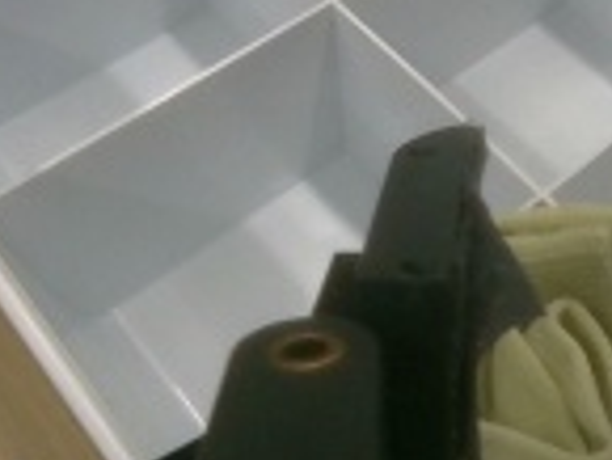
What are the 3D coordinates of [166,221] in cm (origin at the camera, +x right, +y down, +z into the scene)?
(-2.9, -0.2, 21.0)

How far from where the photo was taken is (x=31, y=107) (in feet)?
0.825

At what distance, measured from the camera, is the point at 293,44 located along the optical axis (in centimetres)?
19.2

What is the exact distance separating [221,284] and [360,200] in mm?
38

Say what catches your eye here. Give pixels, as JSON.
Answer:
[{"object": "cloth", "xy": [567, 411]}]

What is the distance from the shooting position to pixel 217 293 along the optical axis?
22.2 cm

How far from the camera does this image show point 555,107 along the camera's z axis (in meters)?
0.236

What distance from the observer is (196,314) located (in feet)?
0.723

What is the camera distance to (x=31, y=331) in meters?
0.134

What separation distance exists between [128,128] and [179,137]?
1.3 cm

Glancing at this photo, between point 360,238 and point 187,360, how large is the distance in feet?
0.155

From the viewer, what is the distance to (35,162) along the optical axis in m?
0.244

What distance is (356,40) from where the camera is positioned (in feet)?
0.627

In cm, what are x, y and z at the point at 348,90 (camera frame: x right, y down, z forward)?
(1.0, -3.2, 21.0)
